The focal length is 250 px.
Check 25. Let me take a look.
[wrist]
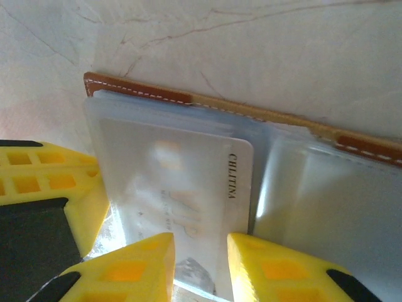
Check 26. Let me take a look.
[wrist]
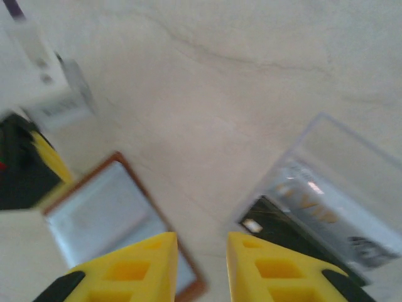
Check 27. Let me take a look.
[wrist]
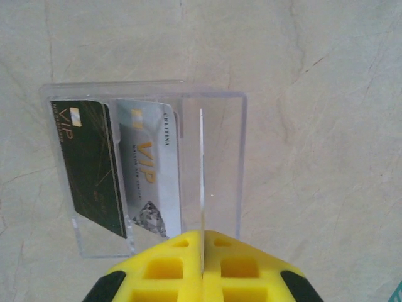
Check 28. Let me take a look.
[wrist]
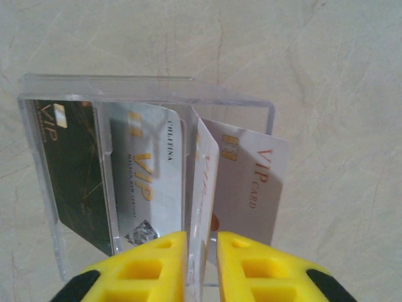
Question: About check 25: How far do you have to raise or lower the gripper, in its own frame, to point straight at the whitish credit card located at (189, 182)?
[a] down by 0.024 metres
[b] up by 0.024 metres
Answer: [b]

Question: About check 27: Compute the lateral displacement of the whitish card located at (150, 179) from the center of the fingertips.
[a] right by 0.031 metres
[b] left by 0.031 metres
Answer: [b]

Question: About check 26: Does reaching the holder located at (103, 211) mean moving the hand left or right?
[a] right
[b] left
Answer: [b]

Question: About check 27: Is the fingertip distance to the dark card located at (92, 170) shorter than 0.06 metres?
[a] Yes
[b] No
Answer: [b]

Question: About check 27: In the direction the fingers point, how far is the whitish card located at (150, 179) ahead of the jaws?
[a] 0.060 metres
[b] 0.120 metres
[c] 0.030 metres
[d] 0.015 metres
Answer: [a]

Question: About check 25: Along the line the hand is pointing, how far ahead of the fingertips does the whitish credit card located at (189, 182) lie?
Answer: 0.006 metres

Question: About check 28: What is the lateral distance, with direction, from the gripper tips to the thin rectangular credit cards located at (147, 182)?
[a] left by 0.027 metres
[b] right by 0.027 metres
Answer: [a]

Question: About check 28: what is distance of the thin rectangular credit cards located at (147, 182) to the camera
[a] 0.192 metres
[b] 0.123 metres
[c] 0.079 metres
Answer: [b]

